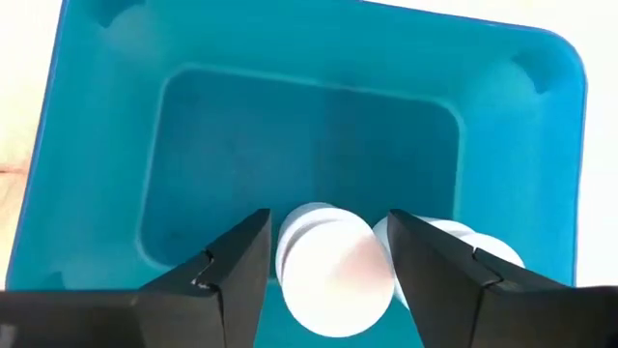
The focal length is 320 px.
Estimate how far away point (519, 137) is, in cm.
13.6
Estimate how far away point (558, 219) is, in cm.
11.4
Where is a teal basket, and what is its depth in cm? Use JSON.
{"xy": [235, 106], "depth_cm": 17.1}
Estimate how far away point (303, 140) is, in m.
0.172
